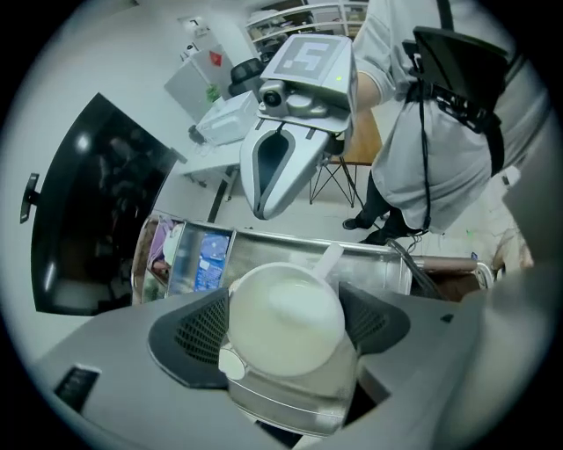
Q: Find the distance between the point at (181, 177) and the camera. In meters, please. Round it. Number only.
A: 1.23
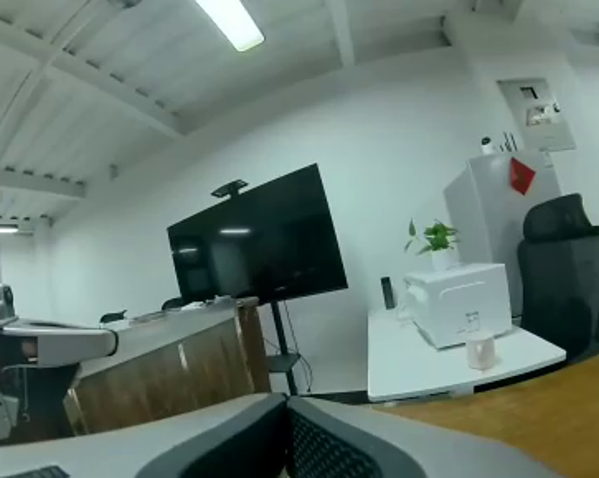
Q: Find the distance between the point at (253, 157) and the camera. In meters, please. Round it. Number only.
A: 2.10
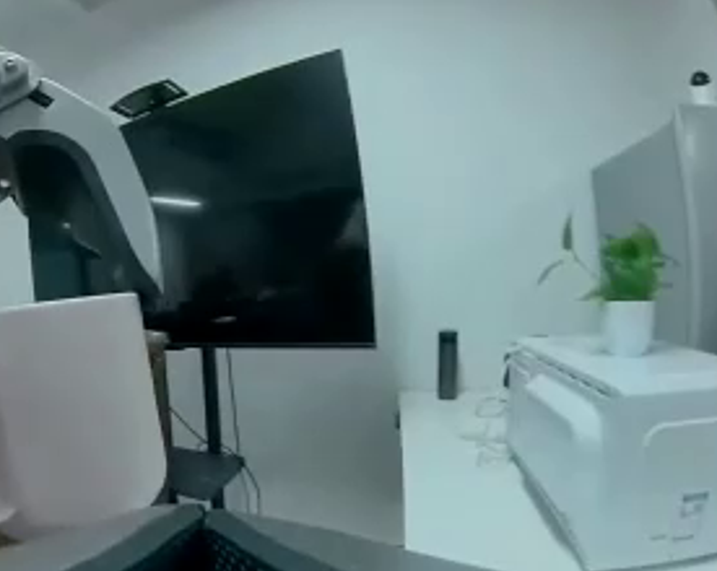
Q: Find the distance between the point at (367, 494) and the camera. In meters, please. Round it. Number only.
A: 1.45
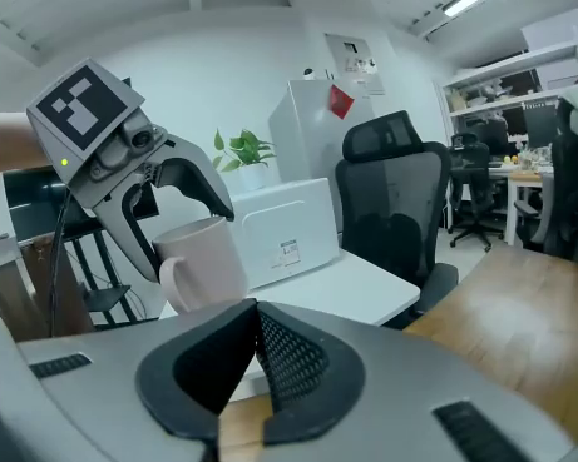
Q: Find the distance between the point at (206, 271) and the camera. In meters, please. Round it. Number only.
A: 0.16
